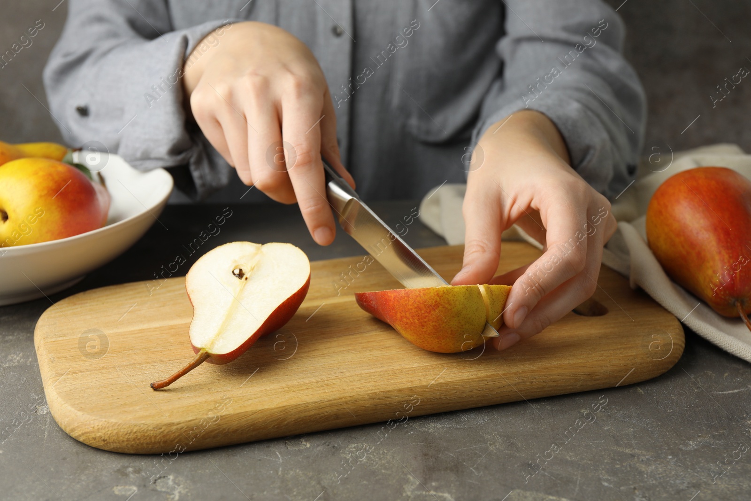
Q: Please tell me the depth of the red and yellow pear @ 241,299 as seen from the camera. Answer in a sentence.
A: As far as I can tell, the red and yellow pear @ 241,299 is 15 inches from the camera.
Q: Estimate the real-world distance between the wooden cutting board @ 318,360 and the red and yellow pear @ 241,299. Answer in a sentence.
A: The segment joining the wooden cutting board @ 318,360 and the red and yellow pear @ 241,299 has a length of 2 inches.
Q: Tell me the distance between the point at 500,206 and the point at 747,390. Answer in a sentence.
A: The 3D distance between the point at 500,206 and the point at 747,390 comes to 6 inches.
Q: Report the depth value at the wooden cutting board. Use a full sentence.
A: The camera's distance to the wooden cutting board comes out to 15 inches.
